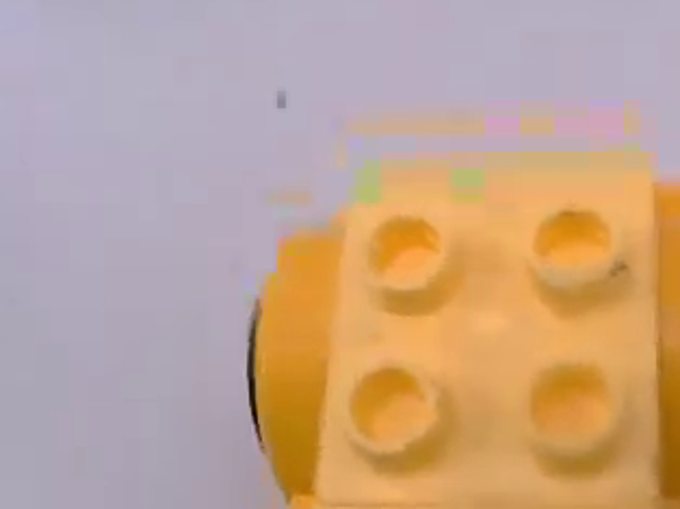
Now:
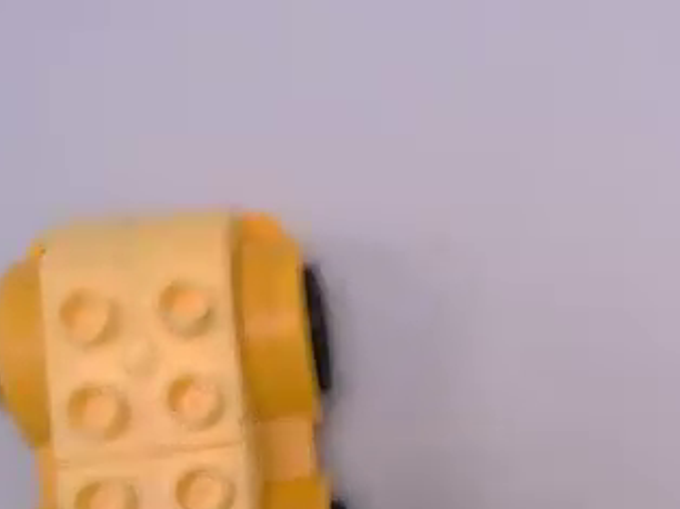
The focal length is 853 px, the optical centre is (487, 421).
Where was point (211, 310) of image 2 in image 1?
[623, 267]
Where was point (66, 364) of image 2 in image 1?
[362, 332]
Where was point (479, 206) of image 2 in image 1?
out of view
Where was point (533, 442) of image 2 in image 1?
out of view
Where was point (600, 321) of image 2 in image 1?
out of view
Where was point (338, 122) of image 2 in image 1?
out of view
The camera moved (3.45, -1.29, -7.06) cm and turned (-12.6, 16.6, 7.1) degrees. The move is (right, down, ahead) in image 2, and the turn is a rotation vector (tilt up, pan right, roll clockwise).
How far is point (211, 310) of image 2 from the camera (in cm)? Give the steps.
In image 1: (623, 267)
Lens distortion: small
With the camera's turn undone = (623, 267) rotated by (12.6, -16.6, -7.1) degrees = (341, 60)
Disparity in y = 60 - 310 = -250 px
Pixels from centre = 60 - 421 = -361 px
Depth = (focal length × move down - pixels from centre × move ahead) / disparity = (853 × (-1.29) - (-361) × (-7.06)) / (-250) = (-1100.37 - 2548.66) / (-250) = -3649.03 / (-250) = 14.6 cm
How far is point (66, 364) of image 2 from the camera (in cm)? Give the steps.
In image 1: (362, 332)
Lens distortion: small
With the camera's turn undone = (362, 332) rotated by (12.6, -16.6, -7.1) degrees = (51, 151)
Disparity in y = 151 - 364 = -213 px
Pixels from centre = 151 - 421 = -270 px
Depth = (focal length × move down - pixels from centre × move ahead) / disparity = (853 × (-1.29) - (-270) × (-7.06)) / (-213) = (-1100.37 - 1906.2) / (-213) = -3006.57 / (-213) = 14.1 cm
